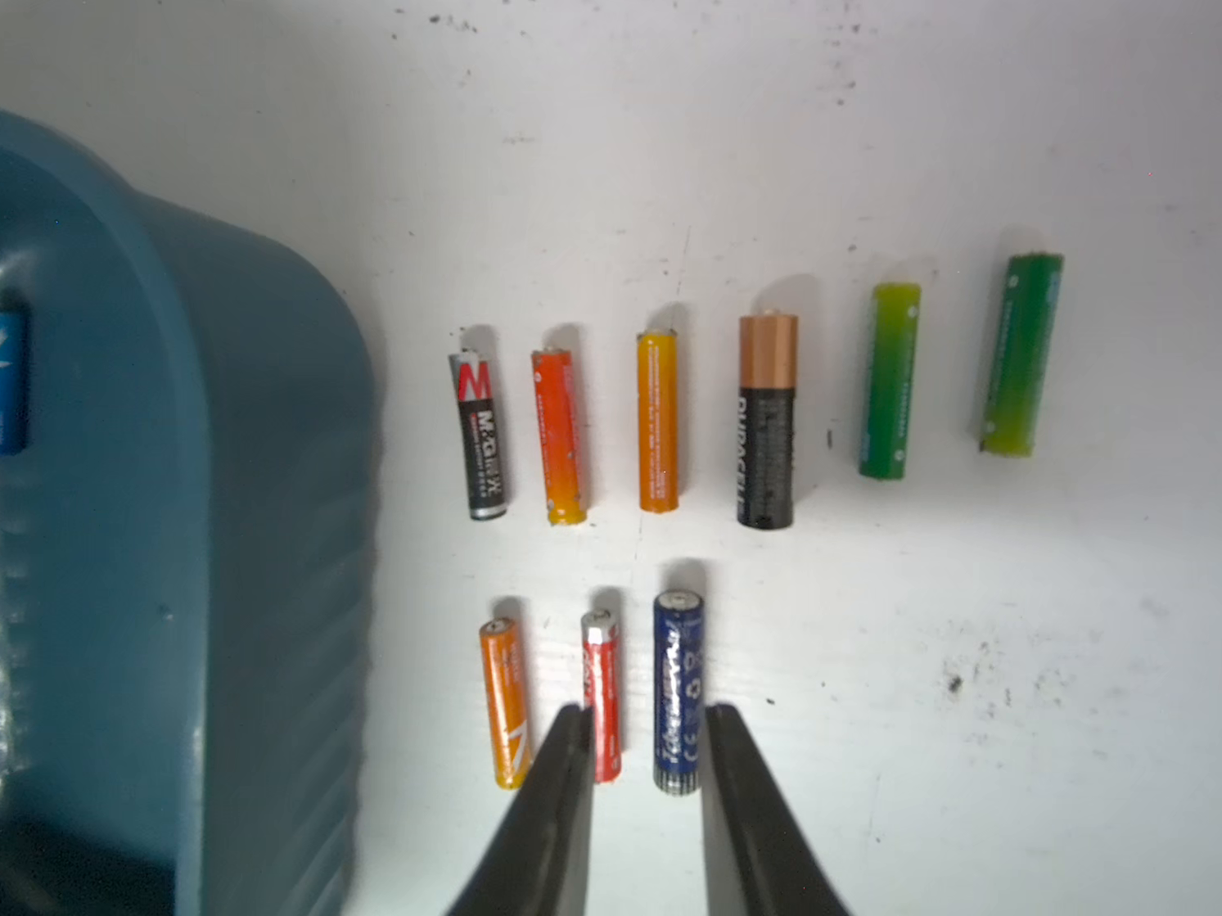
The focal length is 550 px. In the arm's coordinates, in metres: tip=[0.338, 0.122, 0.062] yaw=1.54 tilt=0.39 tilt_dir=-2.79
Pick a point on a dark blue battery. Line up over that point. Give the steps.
Dark blue battery: at (678, 606)
Going straight down, the gripper lands at: (661, 617)
Error right in the picture ≈ 0.004 m
Error up in the picture ≈ 0.003 m
Picture right, in the arm's axes = (cos(yaw), sin(yaw)) = (cos(1.54), sin(1.54)) = (0.031, 1.000)
Picture up, in the arm's axes = (-sin(yaw), cos(yaw)) = (-1.000, 0.031)
Move = error right · picture right + error up · picture up = 0.004 · (0.031, 1.000) + 0.003 · (-1.000, 0.031) = (-0.003, 0.004) m
Target = tip + move = (0.338, 0.122) + (-0.003, 0.004) = (0.335, 0.126) m
Length of the move = √((-0.003)² + 0.004²) = 0.005 m
Lined up to begin with (within 0.02 m)? 0.005 < 0.02, so yes
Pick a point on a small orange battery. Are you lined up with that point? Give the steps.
Small orange battery: at (553, 361)
Going straight down, the gripper lands at: (661, 617)
Error right in the picture ≈ -0.028 m
Error up in the picture ≈ 0.061 m
Picture right, in the arm's axes = (cos(yaw), sin(yaw)) = (cos(1.54), sin(1.54)) = (0.031, 1.000)
Picture up, in the arm's axes = (-sin(yaw), cos(yaw)) = (-1.000, 0.031)
Move = error right · picture right + error up · picture up = -0.028 · (0.031, 1.000) + 0.061 · (-1.000, 0.031) = (-0.062, -0.026) m
Target = tip + move = (0.338, 0.122) + (-0.062, -0.026) = (0.276, 0.096) m
Length of the move = √((-0.062)² + (-0.026)²) = 0.067 m
Lined up (within 0.02 m)? 0.067 ≥ 0.02, so no
